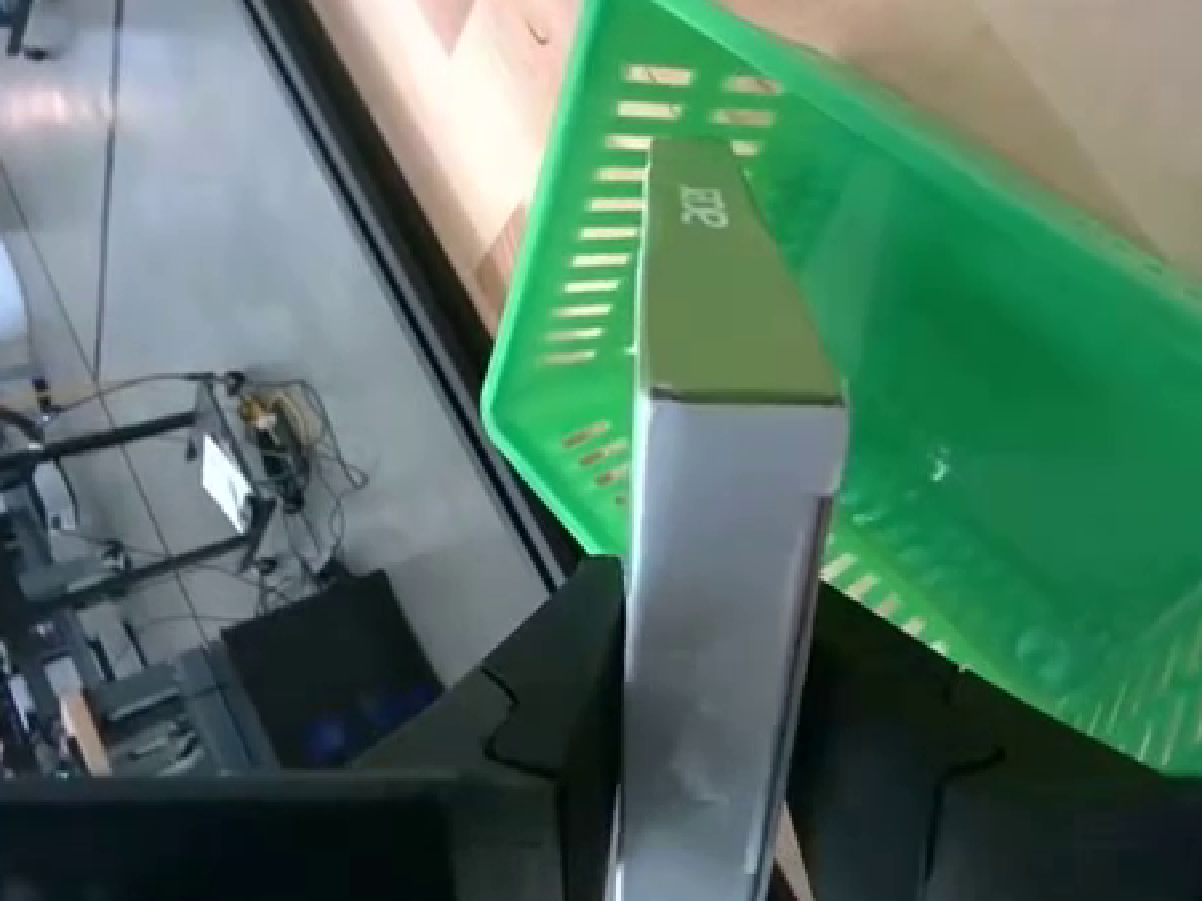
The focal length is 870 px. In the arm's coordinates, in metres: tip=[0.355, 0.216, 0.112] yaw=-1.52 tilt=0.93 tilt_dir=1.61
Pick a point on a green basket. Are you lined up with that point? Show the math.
Green basket: at (1032, 494)
Spot straight below the gripper: (1082, 438)
Offset right in the picture ≈ -0.008 m
Offset up in the picture ≈ -0.015 m
Picture right, in the arm's axes = (cos(yaw), sin(yaw)) = (cos(-1.52), sin(-1.52)) = (0.051, -0.999)
Picture up, in the arm's axes = (-sin(yaw), cos(yaw)) = (0.999, 0.051)
Move = offset right · picture right + offset up · picture up = -0.008 · (0.051, -0.999) + (-0.015) · (0.999, 0.051) = (-0.015, 0.007) m
New position = tip + move = (0.355, 0.216) + (-0.015, 0.007) = (0.340, 0.223) m
Distance to move = √((-0.015)² + 0.007²) = 0.017 m
Lined up (within 0.02 m)? 0.017 < 0.02, so yes
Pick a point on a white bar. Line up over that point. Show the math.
White bar: at (726, 411)
Spot straight below the gripper: (1082, 438)
Offset right in the picture ≈ 0.031 m (measured parallel to the ground, though from here the point appears left of the landing spot)
Offset up in the picture ≈ 0.036 m
Picture right, in the arm's axes = (cos(yaw), sin(yaw)) = (cos(-1.52), sin(-1.52)) = (0.051, -0.999)
Picture up, in the arm's axes = (-sin(yaw), cos(yaw)) = (0.999, 0.051)
Move = offset right · picture right + offset up · picture up = 0.031 · (0.051, -0.999) + 0.036 · (0.999, 0.051) = (0.038, -0.029) m
New position = tip + move = (0.355, 0.216) + (0.038, -0.029) = (0.393, 0.187) m
Distance to move = √(0.038² + (-0.029)²) = 0.048 m
Already lined up (within 0.02 m)? 0.048 ≥ 0.02, so no
